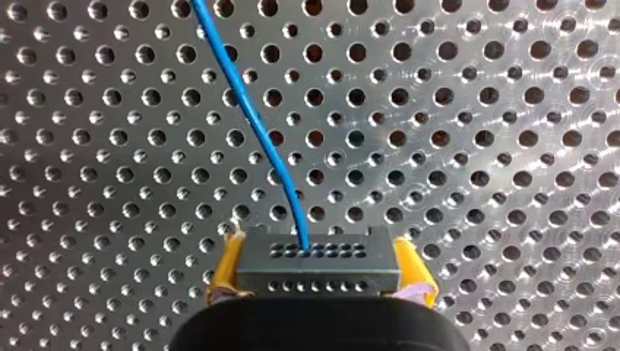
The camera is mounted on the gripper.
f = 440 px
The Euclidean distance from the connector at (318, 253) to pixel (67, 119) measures 18 centimetres.
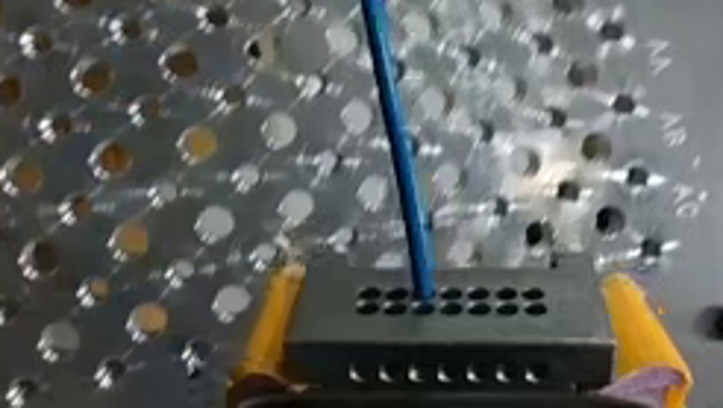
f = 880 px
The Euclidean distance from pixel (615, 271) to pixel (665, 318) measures 2 centimetres.
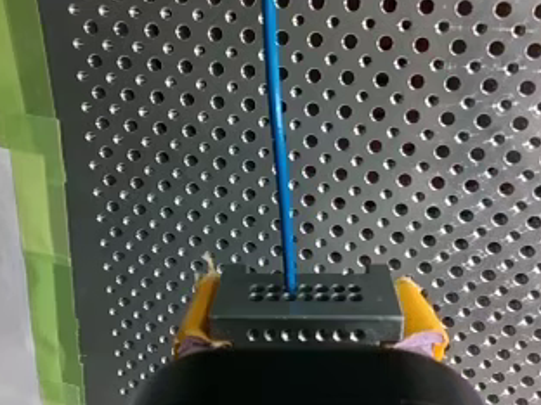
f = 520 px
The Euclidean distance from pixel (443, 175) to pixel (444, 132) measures 3 centimetres.
